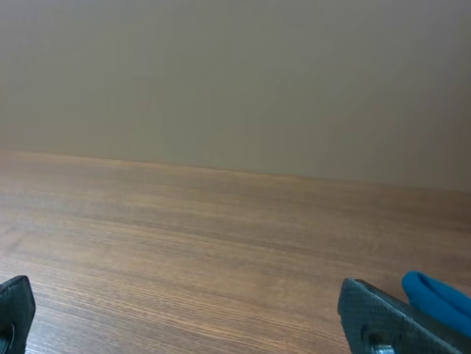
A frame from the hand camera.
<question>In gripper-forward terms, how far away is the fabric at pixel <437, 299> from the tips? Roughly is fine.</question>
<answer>About 0.16 meters along the axis.</answer>
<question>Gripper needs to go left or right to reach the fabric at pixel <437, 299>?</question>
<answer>From what I can see, right.</answer>
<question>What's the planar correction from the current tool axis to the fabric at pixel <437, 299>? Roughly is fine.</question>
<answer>The gripper should go 0.23 meters to the right and 0.16 meters down.</answer>
